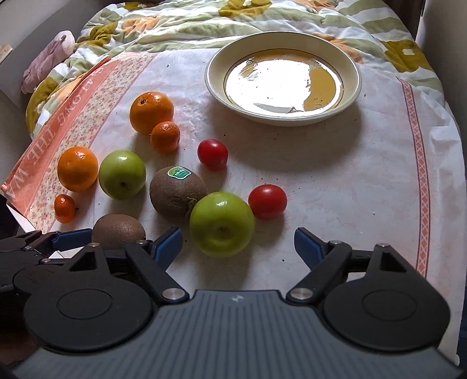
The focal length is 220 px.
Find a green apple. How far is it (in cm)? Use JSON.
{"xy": [221, 219], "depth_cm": 15.7}
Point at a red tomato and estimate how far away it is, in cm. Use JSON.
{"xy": [268, 199], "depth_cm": 18.1}
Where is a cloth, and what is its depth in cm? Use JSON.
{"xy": [372, 174], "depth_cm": 19.9}
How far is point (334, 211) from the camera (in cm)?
19.0
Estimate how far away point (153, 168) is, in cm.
24.5
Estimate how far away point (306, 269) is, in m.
0.172
